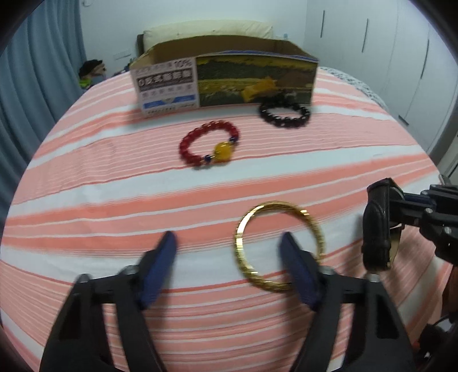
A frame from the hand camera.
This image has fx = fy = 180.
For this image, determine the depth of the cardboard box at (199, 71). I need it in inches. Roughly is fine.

7 in.

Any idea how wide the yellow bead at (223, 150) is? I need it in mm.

17 mm.

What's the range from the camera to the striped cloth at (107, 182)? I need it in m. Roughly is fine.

0.15 m.

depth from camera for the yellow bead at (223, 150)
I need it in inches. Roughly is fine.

6 in.

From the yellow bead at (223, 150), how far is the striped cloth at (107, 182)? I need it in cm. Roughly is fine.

13 cm.

